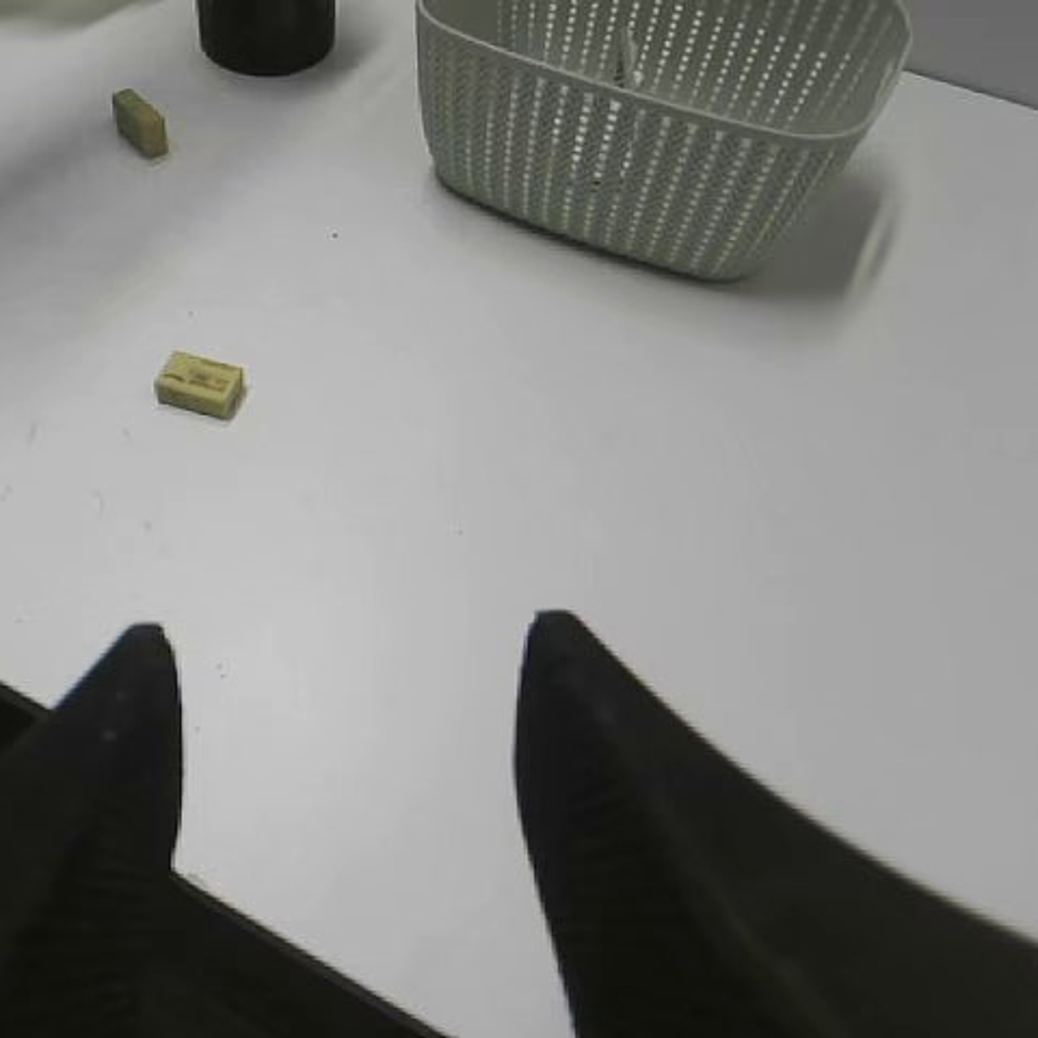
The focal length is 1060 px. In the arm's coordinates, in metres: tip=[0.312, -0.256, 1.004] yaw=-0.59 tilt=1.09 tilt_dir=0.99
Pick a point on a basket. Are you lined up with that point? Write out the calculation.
Basket: at (658, 130)
Going straight down, the gripper lands: below the picture
Error right in the picture ≈ 0.131 m
Error up in the picture ≈ 0.326 m
Picture right, in the arm's axes = (cos(yaw), sin(yaw)) = (cos(-0.59), sin(-0.59)) = (0.831, -0.556)
Picture up, in the arm's axes = (-sin(yaw), cos(yaw)) = (0.556, 0.831)
Move = error right * picture right + error up * picture up = 0.131 * (0.831, -0.556) + 0.326 * (0.556, 0.831) = (0.290, 0.198) m
Target = tip + move = (0.312, -0.256) + (0.290, 0.198) = (0.602, -0.058) m
Distance to move = sqrt(0.290^2 + 0.198^2) = 0.351 m
Lined up (within 0.02 m)? 0.351 >= 0.02, so no
